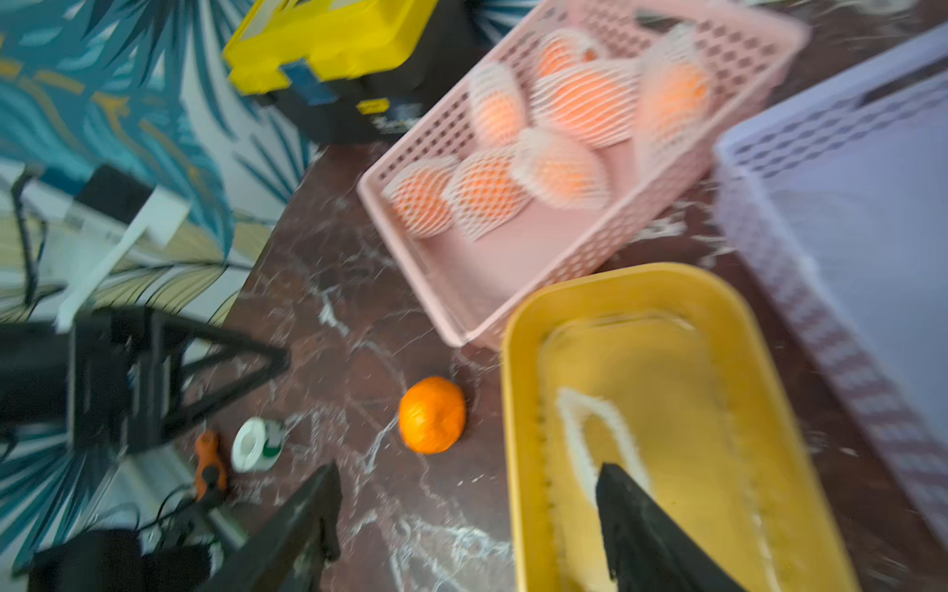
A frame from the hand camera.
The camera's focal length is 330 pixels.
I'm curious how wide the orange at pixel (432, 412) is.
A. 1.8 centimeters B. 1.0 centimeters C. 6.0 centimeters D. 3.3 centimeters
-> C. 6.0 centimeters
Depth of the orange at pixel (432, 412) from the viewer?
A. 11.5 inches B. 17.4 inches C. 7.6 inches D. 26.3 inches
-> A. 11.5 inches
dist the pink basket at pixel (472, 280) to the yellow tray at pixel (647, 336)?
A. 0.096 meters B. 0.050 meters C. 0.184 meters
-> C. 0.184 meters
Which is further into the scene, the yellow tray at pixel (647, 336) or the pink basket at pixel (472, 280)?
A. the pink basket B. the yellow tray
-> A. the pink basket
